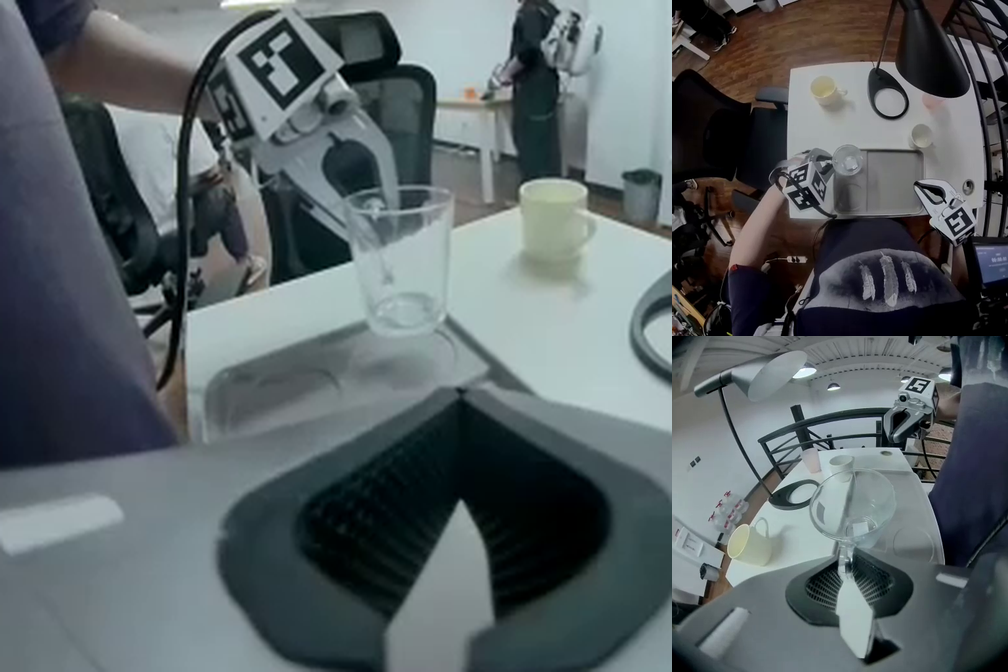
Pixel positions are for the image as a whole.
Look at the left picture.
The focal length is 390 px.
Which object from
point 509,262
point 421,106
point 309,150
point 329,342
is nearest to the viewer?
point 309,150

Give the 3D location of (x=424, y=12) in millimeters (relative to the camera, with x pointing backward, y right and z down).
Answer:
(-2980, 700, -3279)

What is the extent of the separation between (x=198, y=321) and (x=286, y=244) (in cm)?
56.9

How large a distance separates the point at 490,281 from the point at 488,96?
2.536 m

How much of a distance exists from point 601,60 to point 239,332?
2718 millimetres

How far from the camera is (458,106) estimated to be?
2.289 meters

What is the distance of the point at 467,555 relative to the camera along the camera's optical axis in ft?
0.684

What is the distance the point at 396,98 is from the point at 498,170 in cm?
257.3

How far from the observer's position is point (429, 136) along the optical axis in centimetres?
88.3

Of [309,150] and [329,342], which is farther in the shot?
[329,342]

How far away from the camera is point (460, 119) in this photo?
10.324 feet

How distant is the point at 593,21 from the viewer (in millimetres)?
1417

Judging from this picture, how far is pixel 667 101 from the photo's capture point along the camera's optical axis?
4.178ft

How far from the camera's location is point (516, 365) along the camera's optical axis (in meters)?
0.323

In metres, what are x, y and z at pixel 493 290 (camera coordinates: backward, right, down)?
(-0.415, 0.176, -0.045)

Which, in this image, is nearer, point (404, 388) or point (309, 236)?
point (404, 388)

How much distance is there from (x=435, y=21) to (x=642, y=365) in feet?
13.571

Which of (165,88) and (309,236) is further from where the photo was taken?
(309,236)

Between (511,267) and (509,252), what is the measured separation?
4.0cm

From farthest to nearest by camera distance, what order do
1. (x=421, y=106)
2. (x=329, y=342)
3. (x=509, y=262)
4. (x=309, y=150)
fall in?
(x=421, y=106), (x=509, y=262), (x=329, y=342), (x=309, y=150)

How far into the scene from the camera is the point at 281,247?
102.8cm

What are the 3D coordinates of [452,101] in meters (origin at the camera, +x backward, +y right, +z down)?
(-2.312, 0.760, -1.649)

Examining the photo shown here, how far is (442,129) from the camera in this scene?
11.307 feet
